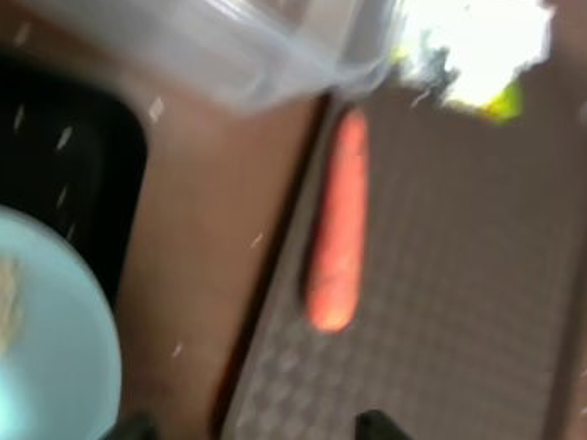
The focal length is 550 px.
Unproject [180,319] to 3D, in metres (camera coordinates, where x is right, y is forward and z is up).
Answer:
(-0.061, 0.290, -0.053)

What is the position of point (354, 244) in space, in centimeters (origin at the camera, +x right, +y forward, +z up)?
(3.5, 32.6, -1.5)

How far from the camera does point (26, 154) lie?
0.825 ft

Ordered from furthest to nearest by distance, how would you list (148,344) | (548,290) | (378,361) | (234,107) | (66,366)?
(548,290), (378,361), (234,107), (148,344), (66,366)

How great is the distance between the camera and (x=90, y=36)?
27.3cm

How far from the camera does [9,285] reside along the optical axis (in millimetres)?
216

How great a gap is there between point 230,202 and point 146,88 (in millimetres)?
76

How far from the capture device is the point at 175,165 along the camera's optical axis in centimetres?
29.6

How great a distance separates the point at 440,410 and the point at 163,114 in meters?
0.273

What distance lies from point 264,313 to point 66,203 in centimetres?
12.5

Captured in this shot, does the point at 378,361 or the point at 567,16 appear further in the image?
the point at 567,16

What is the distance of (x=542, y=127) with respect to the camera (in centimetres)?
47.8

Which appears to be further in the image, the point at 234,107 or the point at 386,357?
the point at 386,357

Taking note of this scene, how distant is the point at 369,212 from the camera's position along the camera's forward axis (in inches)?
14.37

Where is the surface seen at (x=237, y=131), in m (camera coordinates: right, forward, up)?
(-0.033, 0.319, 0.051)

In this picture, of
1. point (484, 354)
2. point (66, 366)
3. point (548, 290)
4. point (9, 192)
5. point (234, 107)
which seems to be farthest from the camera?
point (548, 290)

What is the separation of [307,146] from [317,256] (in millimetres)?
71

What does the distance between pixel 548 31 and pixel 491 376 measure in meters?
0.304

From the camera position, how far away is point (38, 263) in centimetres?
21.4

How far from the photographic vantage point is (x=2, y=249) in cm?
21.1

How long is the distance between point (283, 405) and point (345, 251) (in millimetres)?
97

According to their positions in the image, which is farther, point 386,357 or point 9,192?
point 386,357

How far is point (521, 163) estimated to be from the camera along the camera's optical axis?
460 mm
